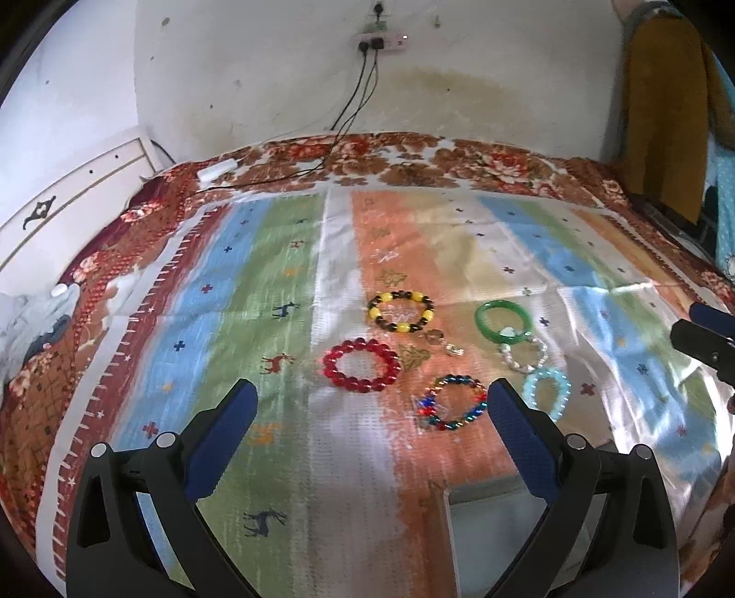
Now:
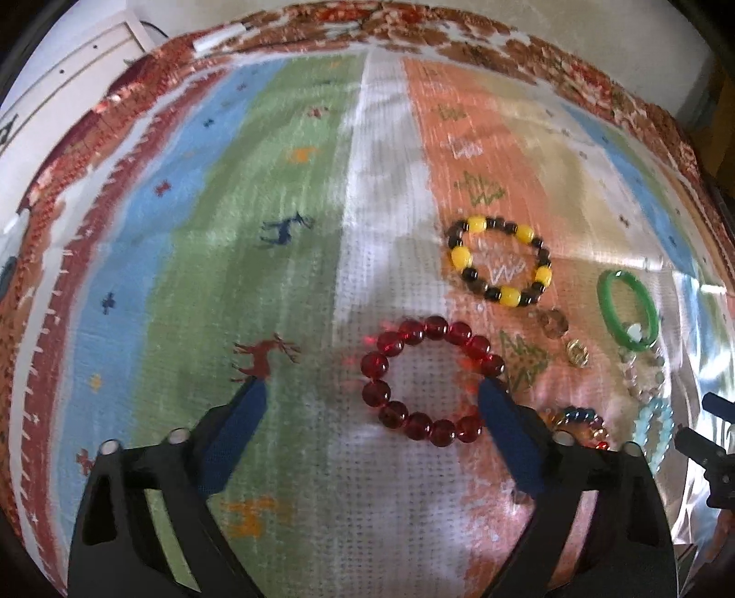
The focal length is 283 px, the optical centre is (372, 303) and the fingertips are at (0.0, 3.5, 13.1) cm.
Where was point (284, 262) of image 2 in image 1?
[285, 323]
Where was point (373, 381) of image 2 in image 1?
[329, 367]
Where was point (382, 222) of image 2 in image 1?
[333, 303]
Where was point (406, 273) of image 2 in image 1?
[346, 323]
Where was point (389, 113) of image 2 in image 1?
[340, 240]
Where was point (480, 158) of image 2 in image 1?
[395, 258]
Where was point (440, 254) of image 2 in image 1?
[364, 314]
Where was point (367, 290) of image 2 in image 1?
[326, 333]
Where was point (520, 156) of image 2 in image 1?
[424, 250]
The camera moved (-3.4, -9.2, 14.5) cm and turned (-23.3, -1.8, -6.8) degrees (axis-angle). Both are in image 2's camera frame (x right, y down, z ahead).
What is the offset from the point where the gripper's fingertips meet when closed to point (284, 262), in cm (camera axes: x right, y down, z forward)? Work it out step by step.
Same point in image 1: (285, 323)
Lens distortion: small
Without the rotation = (285, 323) rotated by (23.3, 1.8, 6.8) degrees = (295, 194)
Parallax in y = 194 - 262 = -68 px
Pixels from centre = 194 - 303 = -109 px
Depth = (focal length * move down - pixels from centre * move ahead) / parallax = (283 * (-9.2) - (-109) * 14.5) / (-68) = (-2603.6 - (-1580.5)) / (-68) = -1023.1 / (-68) = 15.0 cm
Right of the camera: about -4.9 cm
Down from the camera: about -2.3 cm
From the fingertips = (right, down, depth) - fingertips = (-4.9, -2.3, 15.0) - (0.0, 3.5, 13.1) = (-4.9, -5.8, 1.9) cm
If I closed now, would that point be between the fingertips? no
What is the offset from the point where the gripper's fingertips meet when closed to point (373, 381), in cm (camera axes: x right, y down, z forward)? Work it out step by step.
Same point in image 1: (329, 367)
Lens distortion: small
Without the rotation = (329, 367) rotated by (23.3, 1.8, 6.8) degrees = (338, 245)
Parallax in y = 245 - 381 = -136 px
Pixels from centre = 245 - 303 = -58 px
Depth = (focal length * move down - pixels from centre * move ahead) / parallax = (283 * (-9.2) - (-58) * 14.5) / (-136) = (-2603.6 - (-841)) / (-136) = -1762.6 / (-136) = 13.0 cm
Right of the camera = (x - centre x) * depth / focal length = (373 - 372) * 13.0 / 283 = 0.0 cm
Down from the camera = (y - centre y) * depth / focal length = (381 - 303) * 13.0 / 283 = 3.6 cm
From the fingertips = (right, down, depth) - fingertips = (0.0, 3.6, 13.0) - (0.0, 3.5, 13.1) = (0.0, 0.1, -0.1) cm
If I closed now, would that point be between the fingertips? yes
